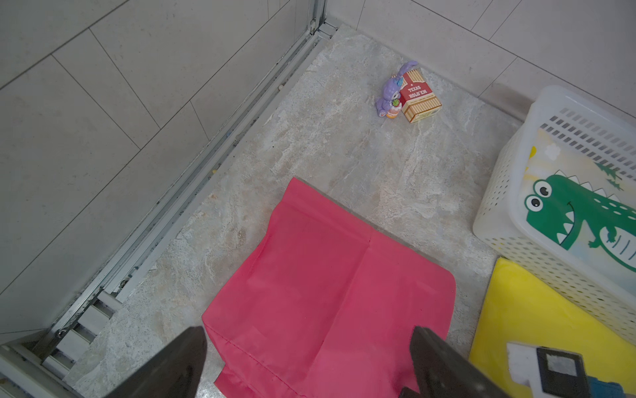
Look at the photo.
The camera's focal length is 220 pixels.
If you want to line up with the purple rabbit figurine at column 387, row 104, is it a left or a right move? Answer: right
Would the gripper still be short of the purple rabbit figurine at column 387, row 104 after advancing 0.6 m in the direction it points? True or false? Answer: false
